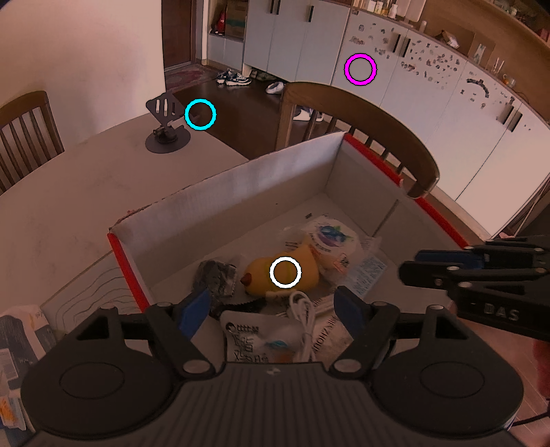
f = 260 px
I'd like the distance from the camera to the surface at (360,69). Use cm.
Approximately 146.3 centimetres
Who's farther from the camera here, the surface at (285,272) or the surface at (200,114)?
The surface at (200,114)
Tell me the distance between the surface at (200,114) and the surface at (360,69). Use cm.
Approximately 124.0 centimetres
